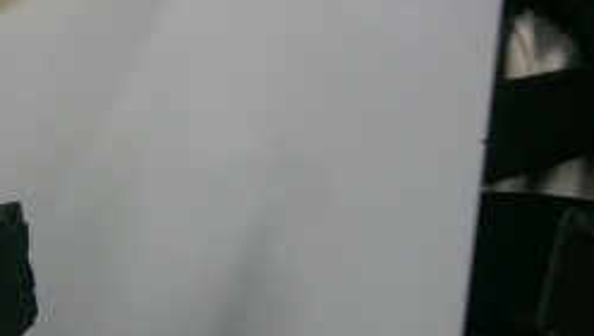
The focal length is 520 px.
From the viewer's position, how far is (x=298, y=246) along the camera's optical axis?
23.2 centimetres

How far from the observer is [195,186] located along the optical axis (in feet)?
0.772

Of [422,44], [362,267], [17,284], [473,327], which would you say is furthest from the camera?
[422,44]

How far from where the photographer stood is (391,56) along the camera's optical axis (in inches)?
11.83

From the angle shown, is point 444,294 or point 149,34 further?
point 149,34

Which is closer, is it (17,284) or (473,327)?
(17,284)

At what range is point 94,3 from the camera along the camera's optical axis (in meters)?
0.274

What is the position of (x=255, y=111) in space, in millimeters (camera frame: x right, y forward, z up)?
(-22, 263, 28)

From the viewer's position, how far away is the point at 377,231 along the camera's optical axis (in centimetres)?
24.5

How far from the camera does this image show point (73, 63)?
253 millimetres

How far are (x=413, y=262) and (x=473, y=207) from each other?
1.81 inches

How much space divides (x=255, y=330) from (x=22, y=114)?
0.147m

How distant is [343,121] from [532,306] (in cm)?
12.4

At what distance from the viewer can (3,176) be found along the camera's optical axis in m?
0.216

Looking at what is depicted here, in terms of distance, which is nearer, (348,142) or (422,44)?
(348,142)

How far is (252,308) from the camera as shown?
0.214m

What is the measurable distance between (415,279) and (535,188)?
0.311 feet

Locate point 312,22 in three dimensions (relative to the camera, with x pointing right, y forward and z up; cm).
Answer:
(0.8, 30.1, 8.1)

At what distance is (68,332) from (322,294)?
0.348 feet

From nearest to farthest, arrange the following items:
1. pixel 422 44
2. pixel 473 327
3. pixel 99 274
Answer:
1. pixel 99 274
2. pixel 473 327
3. pixel 422 44

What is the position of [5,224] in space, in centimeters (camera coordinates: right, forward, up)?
(-4.8, 8.1, -0.9)

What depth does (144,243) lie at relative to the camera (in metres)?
0.217

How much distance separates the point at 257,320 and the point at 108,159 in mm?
99
